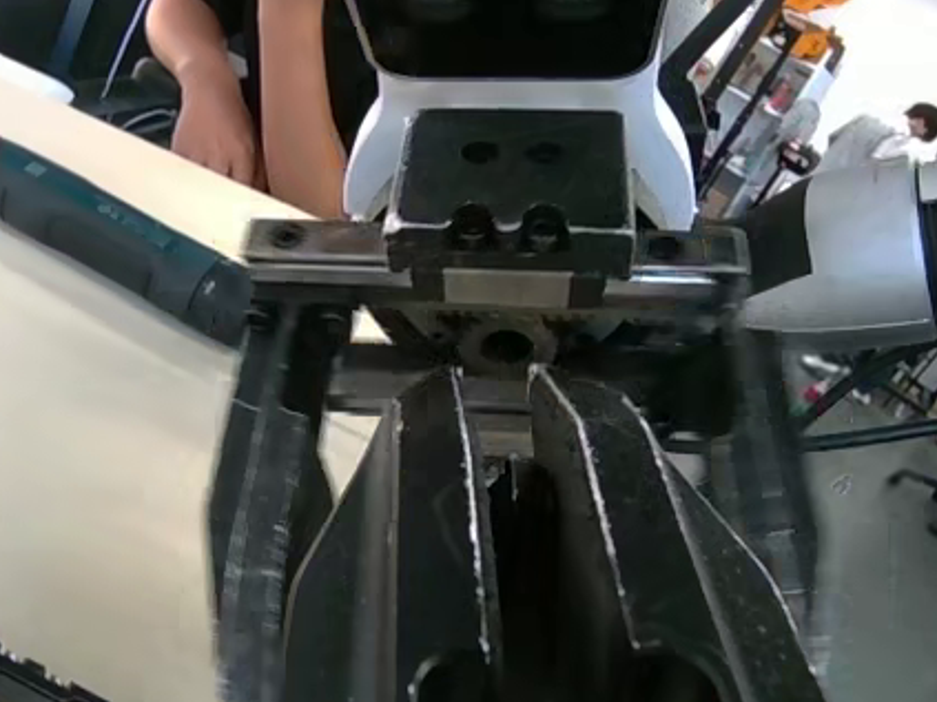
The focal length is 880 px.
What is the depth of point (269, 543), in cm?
11.5
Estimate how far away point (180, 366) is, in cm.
40.4
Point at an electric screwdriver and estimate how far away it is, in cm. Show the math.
Pixel: (98, 224)
Endpoints: (87, 266), (123, 200)
Size in the image = √((123 - 87)² + (266 - 200)²) = 75 px
True size ≈ 3.8 cm
Distance = focal length · true size / size in the image = 880 · 3.8 / 75 = 44.6 cm
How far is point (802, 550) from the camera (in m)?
0.113
